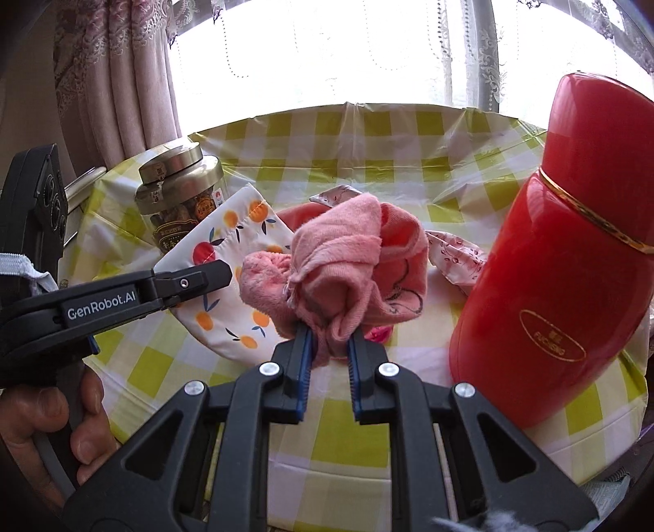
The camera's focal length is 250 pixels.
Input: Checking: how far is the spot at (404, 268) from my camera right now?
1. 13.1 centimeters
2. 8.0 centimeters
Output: 1.
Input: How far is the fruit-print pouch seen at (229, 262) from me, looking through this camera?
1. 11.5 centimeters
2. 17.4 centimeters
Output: 2.
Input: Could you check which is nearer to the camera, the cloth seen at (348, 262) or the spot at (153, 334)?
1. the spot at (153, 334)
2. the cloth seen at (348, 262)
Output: 2.
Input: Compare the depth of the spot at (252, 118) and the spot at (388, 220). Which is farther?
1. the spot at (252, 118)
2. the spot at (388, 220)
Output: 1.
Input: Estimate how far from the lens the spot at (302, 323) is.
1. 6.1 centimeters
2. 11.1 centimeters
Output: 2.
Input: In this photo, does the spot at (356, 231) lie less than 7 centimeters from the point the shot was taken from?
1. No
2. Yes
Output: 1.
